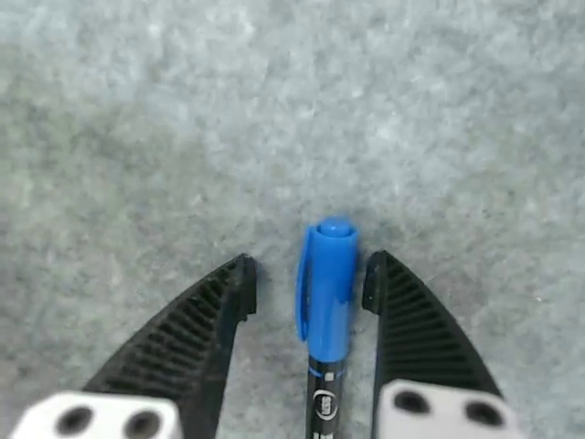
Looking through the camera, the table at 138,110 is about 104 mm away.
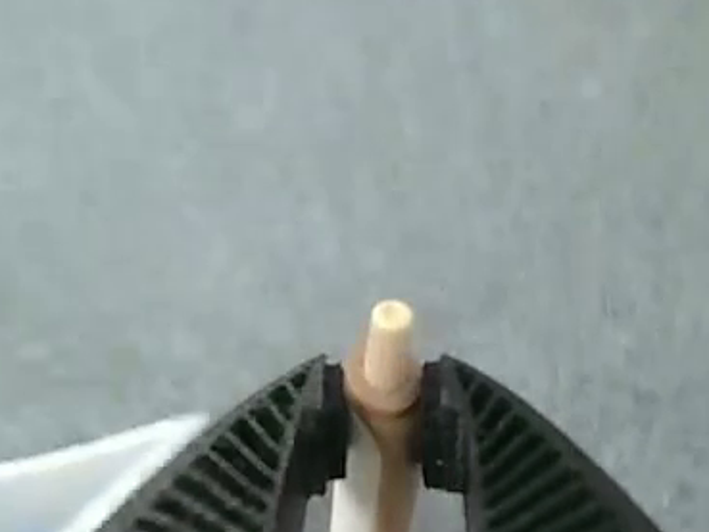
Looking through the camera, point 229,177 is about 342 mm away.
